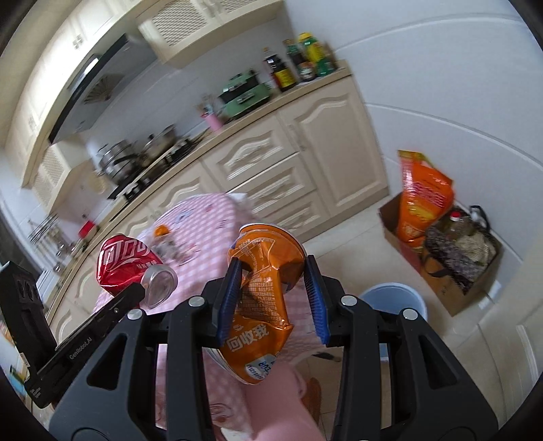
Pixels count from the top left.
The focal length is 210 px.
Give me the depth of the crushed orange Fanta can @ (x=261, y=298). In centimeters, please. Roughly 10.2 centimeters
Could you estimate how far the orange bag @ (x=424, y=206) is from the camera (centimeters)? Roughly 65.8 centimeters
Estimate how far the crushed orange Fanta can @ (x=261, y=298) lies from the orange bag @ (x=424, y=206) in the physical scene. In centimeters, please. Roughly 81.3 centimeters
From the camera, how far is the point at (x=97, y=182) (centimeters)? Roughly 135.9 centimeters
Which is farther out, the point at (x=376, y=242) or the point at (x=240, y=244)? The point at (x=376, y=242)
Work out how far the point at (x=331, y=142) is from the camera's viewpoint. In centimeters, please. Roughly 95.3 centimeters
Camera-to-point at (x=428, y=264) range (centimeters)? Roughly 47.1 centimeters
